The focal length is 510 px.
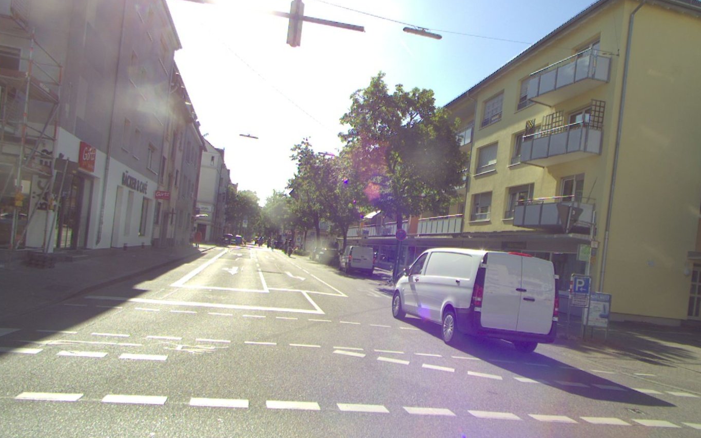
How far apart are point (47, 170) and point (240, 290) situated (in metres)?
6.21

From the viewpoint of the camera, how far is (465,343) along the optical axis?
9254 millimetres

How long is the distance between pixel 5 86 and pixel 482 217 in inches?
903

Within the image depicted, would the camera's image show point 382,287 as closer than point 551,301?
No

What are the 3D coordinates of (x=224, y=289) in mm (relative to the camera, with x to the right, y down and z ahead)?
(-4031, 2165, 16302)

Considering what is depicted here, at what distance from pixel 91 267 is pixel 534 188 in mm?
18760

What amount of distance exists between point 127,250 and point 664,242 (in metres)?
23.9

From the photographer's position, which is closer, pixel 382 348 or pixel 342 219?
pixel 382 348

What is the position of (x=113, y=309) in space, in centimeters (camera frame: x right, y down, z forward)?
(-468, 174, 1018)

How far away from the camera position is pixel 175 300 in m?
12.5

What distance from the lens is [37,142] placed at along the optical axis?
1518cm

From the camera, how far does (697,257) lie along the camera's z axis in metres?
19.7

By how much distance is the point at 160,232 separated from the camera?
113ft

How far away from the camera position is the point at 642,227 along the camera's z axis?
19.2 meters

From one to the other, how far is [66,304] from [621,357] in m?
11.9

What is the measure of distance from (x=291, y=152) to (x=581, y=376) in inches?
2039

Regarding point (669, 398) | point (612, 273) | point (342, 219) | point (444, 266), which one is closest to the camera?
point (669, 398)

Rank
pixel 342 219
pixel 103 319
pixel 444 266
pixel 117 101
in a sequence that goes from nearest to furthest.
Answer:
pixel 103 319
pixel 444 266
pixel 117 101
pixel 342 219

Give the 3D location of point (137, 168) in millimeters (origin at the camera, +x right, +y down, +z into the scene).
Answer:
(-10390, -2315, 25643)

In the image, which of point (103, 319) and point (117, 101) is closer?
point (103, 319)

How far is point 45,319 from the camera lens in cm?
842

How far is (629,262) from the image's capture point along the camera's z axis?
19.1 metres

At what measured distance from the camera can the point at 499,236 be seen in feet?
79.9
